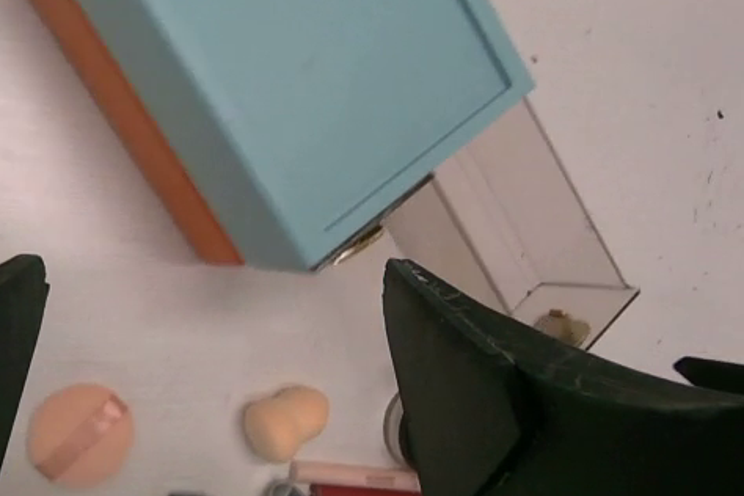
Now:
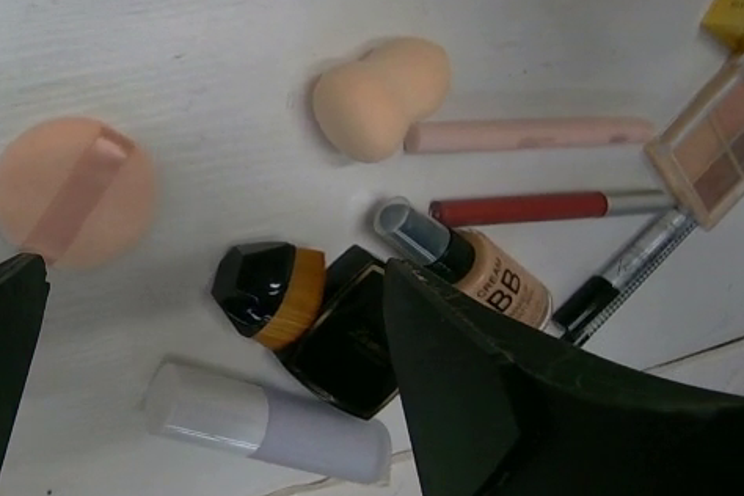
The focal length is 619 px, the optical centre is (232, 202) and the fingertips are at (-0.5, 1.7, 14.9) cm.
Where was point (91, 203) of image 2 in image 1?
[90, 443]
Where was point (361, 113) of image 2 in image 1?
[271, 429]
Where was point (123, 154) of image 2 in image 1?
[119, 414]
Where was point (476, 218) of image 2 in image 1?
out of view
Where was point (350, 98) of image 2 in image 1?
[267, 420]
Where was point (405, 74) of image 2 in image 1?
[299, 407]
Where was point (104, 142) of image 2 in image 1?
[110, 404]
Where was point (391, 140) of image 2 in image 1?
[286, 450]
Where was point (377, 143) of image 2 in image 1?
[277, 449]
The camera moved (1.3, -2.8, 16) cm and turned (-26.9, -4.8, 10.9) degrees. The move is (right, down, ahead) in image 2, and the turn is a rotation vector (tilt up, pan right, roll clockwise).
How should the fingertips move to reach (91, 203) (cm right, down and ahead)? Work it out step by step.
Same point in image 1: (90, 443)
Lens distortion: small
With the camera's turn undone = (90, 443) rotated by (26.9, 4.8, -10.9) degrees = (170, 157)
Parallax in x = 170 - 91 = 79 px
Pixels from centre = 170 - 232 = -62 px
Depth = (focal length * move right - pixels from centre * move ahead) / parallax = (619 * 1.3 - (-62) * 16) / 79 = (804.7 - (-992)) / 79 = 1796.7 / 79 = 22.7 cm
Right of the camera = (x - centre x) * depth / focal length = (91 - 232) * 22.7 / 619 = -5.2 cm
Down from the camera = (y - centre y) * depth / focal length = (203 - 202) * 22.7 / 619 = 0.0 cm
From the fingertips = (right, down, depth) - fingertips = (-5.2, 0.0, 22.7) - (-0.5, 1.7, 14.9) = (-4.7, -1.7, 7.8) cm
Would closing now pinch that exact spot? no
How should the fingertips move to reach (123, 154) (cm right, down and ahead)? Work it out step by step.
Same point in image 1: (119, 414)
Lens distortion: small
With the camera's turn undone = (119, 414) rotated by (26.9, 4.8, -10.9) degrees = (189, 128)
Parallax in x = 189 - 123 = 66 px
Pixels from centre = 189 - 232 = -43 px
Depth = (focal length * move right - pixels from centre * move ahead) / parallax = (619 * 1.3 - (-43) * 16) / 66 = (804.7 - (-688)) / 66 = 1492.7 / 66 = 22.6 cm
Right of the camera = (x - centre x) * depth / focal length = (123 - 232) * 22.6 / 619 = -4.0 cm
Down from the camera = (y - centre y) * depth / focal length = (154 - 202) * 22.6 / 619 = -1.8 cm
From the fingertips = (right, down, depth) - fingertips = (-4.0, -1.8, 22.6) - (-0.5, 1.7, 14.9) = (-3.5, -3.5, 7.7) cm
Would closing now pinch that exact spot? no
